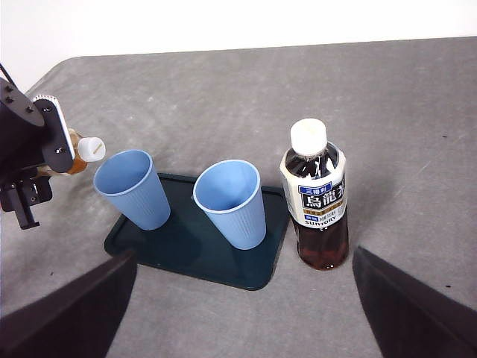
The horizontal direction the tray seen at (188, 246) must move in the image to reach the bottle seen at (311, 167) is right.
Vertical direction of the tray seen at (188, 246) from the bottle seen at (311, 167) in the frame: down
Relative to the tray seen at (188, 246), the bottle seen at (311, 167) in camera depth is closer.
